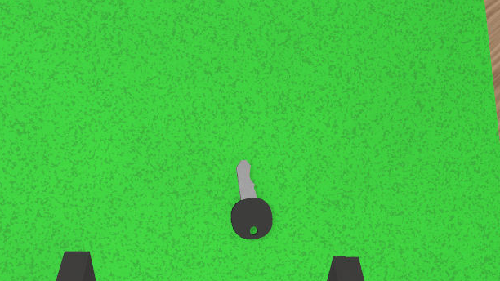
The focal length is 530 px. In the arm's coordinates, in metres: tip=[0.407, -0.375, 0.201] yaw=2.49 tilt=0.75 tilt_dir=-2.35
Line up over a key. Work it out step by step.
Key: pixel (249, 207)
Going straight down, the gripper lands at: (179, 230)
Error right in the picture ≈ 0.032 m
Error up in the picture ≈ 0.012 m
Picture right, in the arm's axes = (cos(yaw), sin(yaw)) = (cos(2.49), sin(2.49)) = (-0.795, 0.606)
Picture up, in the arm's axes = (-sin(yaw), cos(yaw)) = (-0.606, -0.795)
Move = error right × picture right + error up × picture up = 0.032 × (-0.795, 0.606) + 0.012 × (-0.606, -0.795) = (-0.033, 0.010) m
Goal = tip + move = (0.407, -0.375) + (-0.033, 0.010) = (0.374, -0.365) m
Distance to move = √((-0.033)² + 0.010²) = 0.034 m
Lined up before the move (within 0.02 m)? 0.034 ≥ 0.02, so no
